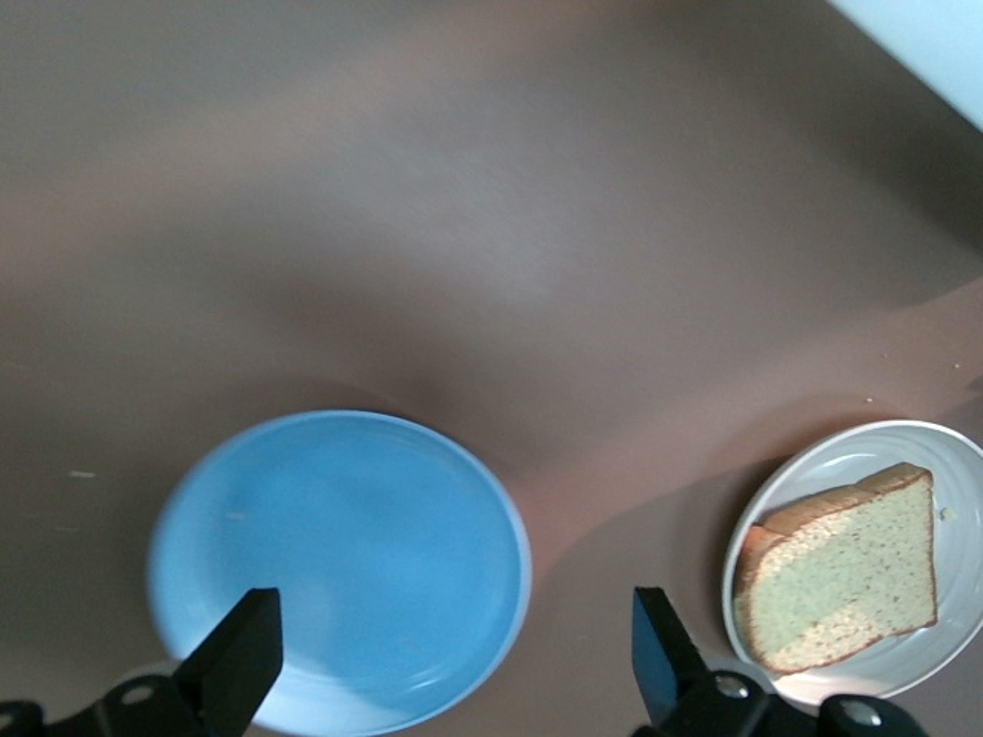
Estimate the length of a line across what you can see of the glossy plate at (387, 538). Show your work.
Real size: about 20.5 cm
Opposite edges: (202, 461), (482, 681)
Size in pixels = sqrt((482 - 202)^2 + (681 - 461)^2) = 356 px
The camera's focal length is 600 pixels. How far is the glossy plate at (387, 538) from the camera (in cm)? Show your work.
Distance from the camera = focal length * real size / size in pixels = 600 * 20.5 / 356 = 34.6 cm
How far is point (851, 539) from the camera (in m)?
0.364
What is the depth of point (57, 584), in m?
0.330
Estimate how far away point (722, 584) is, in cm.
36.3
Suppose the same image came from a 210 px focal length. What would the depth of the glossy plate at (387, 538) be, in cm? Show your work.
Distance from the camera = focal length * real size / size in pixels = 210 * 20.5 / 356 = 12.1 cm
